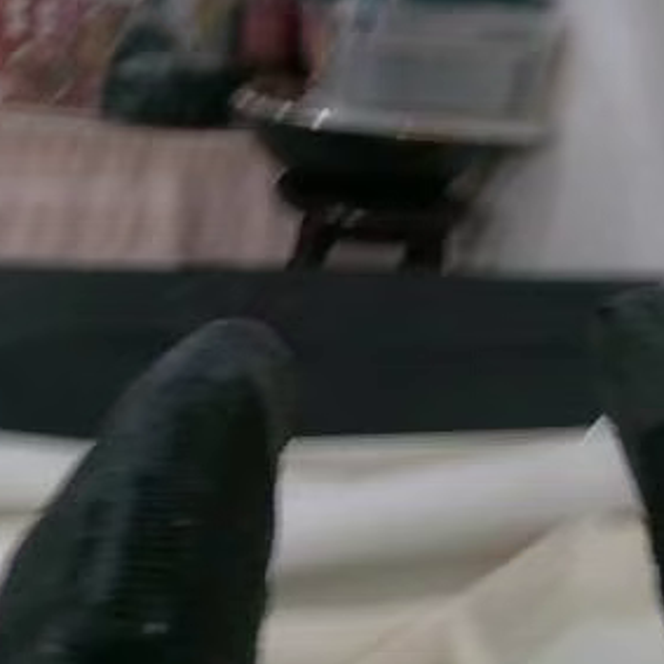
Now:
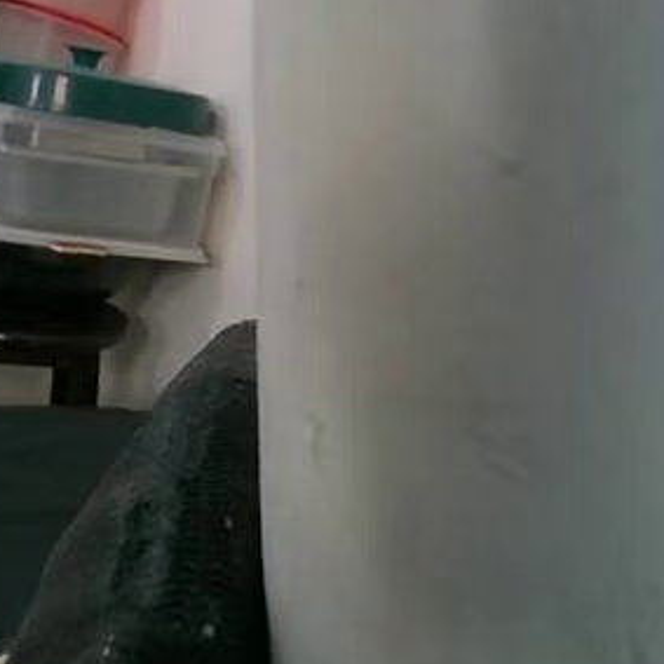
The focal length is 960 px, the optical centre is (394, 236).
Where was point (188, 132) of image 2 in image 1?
[524, 6]
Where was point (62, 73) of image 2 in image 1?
out of view
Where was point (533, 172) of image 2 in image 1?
out of view
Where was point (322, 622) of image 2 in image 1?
out of view
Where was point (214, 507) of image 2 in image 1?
on the gripper
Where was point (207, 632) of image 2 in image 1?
on the gripper
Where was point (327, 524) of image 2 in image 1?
out of view
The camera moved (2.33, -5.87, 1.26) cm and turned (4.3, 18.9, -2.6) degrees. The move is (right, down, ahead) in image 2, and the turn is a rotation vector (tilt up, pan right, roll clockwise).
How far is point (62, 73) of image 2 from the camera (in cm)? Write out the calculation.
Same point in image 1: out of view, so can't triangulate
Depth: about 97.7 cm
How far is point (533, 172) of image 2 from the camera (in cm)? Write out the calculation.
Same point in image 1: out of view, so can't triangulate
Depth: about 6.0 cm
